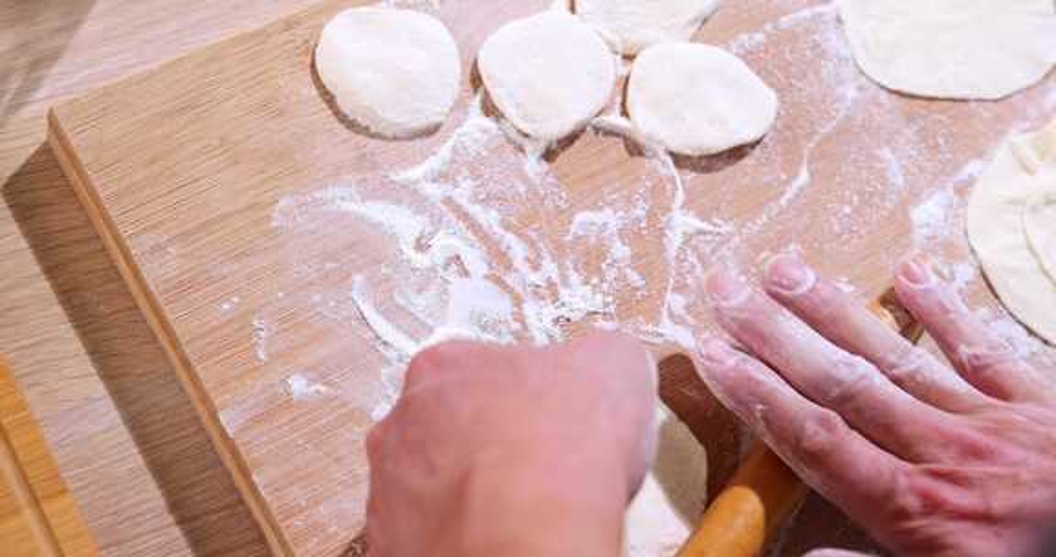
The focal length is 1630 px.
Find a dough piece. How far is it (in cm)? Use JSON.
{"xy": [697, 99], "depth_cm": 67.5}
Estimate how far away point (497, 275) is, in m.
0.639
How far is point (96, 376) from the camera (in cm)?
62.7
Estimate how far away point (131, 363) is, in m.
0.632
